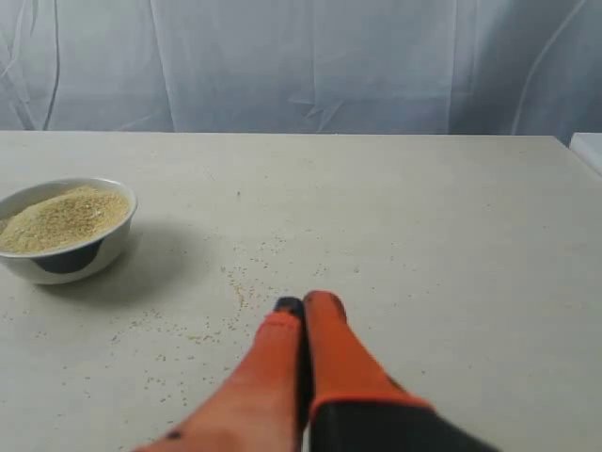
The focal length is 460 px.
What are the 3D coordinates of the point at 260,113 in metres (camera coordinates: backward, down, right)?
(-0.795, -0.159, -0.068)

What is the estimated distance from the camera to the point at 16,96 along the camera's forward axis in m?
0.80

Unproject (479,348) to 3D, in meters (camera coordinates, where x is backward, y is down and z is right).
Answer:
(-0.345, 0.105, 0.133)

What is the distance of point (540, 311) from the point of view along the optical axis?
37.8cm

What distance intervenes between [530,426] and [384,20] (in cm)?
58.9

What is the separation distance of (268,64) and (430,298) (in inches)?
19.57

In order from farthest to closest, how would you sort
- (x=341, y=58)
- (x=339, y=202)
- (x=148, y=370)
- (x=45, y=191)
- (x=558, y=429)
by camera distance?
(x=341, y=58) → (x=339, y=202) → (x=45, y=191) → (x=148, y=370) → (x=558, y=429)

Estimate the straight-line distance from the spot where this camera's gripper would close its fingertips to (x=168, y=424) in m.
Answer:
0.22

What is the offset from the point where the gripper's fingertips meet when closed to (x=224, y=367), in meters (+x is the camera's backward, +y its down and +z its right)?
(-0.210, 0.081, -0.055)

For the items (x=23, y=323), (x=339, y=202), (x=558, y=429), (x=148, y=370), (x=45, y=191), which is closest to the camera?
(x=558, y=429)

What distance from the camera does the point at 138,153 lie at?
0.63 m

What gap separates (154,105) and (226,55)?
0.516 ft

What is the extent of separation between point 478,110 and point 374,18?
0.23 metres

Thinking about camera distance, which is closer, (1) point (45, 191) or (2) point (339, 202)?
(1) point (45, 191)

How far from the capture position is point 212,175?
0.58 meters

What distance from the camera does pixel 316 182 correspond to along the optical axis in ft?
1.84

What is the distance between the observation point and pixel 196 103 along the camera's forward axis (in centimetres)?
78.9

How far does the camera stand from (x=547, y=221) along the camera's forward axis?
488mm

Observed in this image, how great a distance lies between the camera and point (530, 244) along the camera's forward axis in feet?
1.49

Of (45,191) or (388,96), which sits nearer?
(45,191)

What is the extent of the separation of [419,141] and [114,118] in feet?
1.71

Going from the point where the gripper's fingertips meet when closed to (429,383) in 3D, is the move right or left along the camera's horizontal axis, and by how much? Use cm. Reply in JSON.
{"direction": "right", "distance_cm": 8.7}

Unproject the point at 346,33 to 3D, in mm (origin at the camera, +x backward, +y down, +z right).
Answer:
(-719, -266, 73)

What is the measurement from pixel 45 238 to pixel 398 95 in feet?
1.88

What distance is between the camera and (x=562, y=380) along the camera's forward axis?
0.32 meters

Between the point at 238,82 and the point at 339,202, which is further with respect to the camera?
the point at 238,82

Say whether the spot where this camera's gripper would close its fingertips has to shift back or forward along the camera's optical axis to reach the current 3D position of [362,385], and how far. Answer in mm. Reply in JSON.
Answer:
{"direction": "back", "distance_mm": 45}
